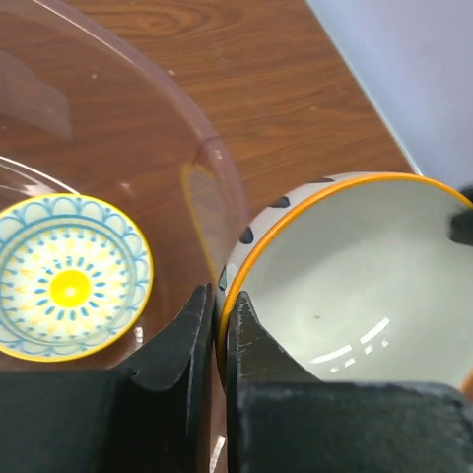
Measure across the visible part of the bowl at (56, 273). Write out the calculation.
True size ≈ 11.9 cm
Opposite edges: (55, 194), (55, 361)
Size in pixels = 361 - 194 = 167 px
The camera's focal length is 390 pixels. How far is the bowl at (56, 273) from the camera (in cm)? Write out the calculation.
Distance = focal length * true size / size in pixels = 390 * 11.9 / 167 = 27.8 cm
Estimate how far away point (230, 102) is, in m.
0.453
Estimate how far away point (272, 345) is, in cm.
9.2
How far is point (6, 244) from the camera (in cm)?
27.7
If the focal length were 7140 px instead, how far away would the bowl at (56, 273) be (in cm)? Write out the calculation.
Distance = focal length * true size / size in pixels = 7140 * 11.9 / 167 = 508.8 cm
